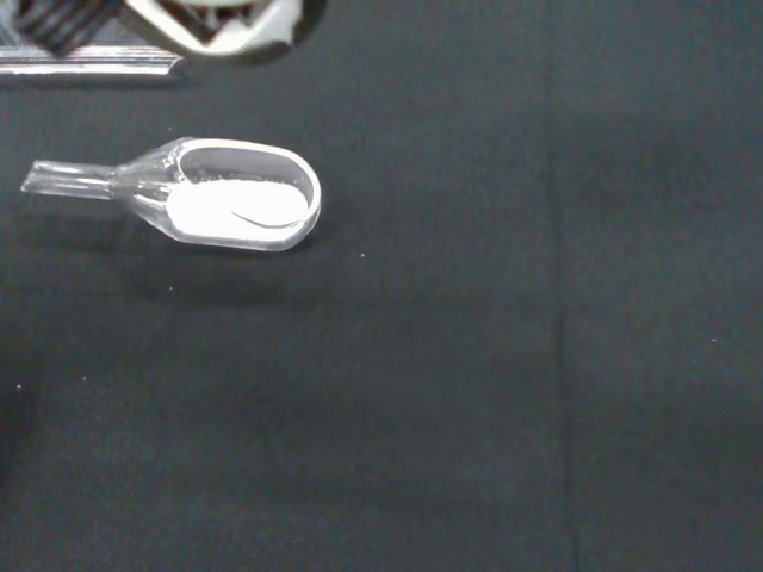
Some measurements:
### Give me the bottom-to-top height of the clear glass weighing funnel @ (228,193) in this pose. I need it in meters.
Its top is 0.022 meters up.

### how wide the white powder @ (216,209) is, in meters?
roughly 0.021 meters

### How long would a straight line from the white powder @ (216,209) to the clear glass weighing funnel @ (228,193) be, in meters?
That's roughly 0.007 meters.

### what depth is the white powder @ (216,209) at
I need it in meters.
Close to 0.250 meters.

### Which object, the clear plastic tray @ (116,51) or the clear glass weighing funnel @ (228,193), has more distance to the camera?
It would be the clear plastic tray.

